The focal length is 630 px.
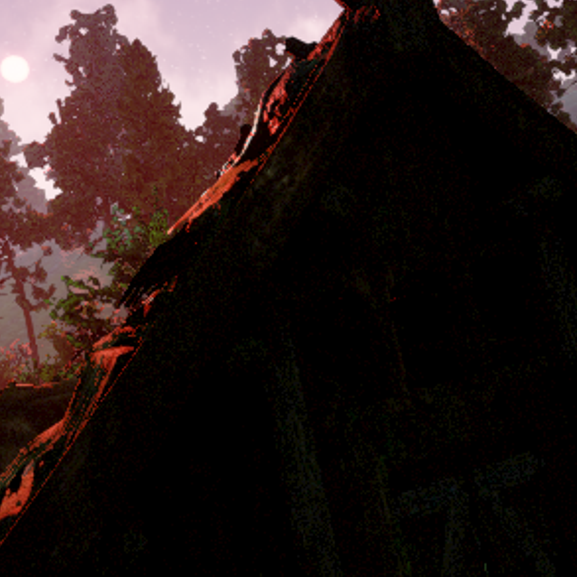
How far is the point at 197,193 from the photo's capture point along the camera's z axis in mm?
61077

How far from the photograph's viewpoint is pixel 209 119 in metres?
62.0

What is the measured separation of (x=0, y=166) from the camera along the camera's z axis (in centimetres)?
6365

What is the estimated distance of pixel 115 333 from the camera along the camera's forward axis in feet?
12.5

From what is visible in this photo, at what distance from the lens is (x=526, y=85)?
139 ft

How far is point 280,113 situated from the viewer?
4.35m

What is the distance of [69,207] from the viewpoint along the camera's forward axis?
201ft
